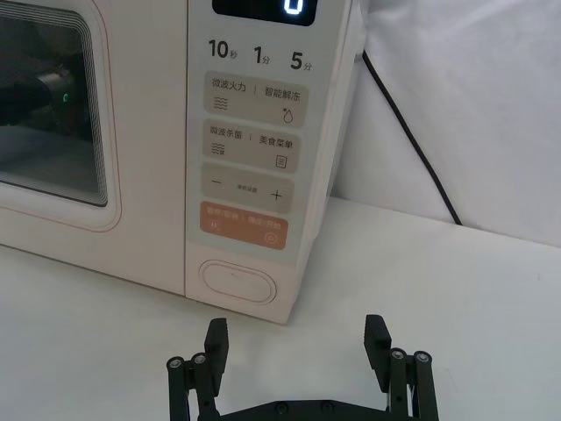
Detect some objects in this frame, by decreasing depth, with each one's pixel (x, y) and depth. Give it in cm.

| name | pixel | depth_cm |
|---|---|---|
| black cable | [366, 59] | 42.8 |
| white microwave oven | [189, 149] | 21.0 |

